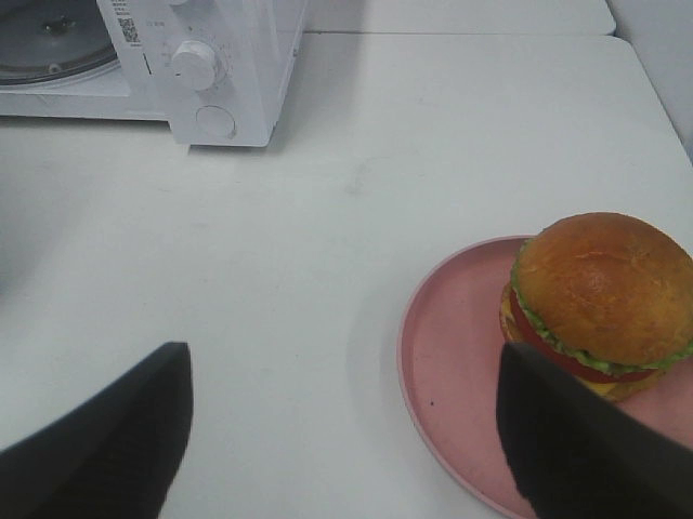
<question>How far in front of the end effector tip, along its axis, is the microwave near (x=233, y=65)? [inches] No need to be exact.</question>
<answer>15 in</answer>
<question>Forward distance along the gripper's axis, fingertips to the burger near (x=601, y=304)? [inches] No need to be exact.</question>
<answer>7 in</answer>
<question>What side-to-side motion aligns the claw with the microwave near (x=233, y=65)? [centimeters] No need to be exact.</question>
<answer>9 cm left</answer>
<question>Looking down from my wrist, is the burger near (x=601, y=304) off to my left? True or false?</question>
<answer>false</answer>
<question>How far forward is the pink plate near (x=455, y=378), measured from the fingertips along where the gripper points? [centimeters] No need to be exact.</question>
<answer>21 cm</answer>
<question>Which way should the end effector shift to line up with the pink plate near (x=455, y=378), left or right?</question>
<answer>right</answer>
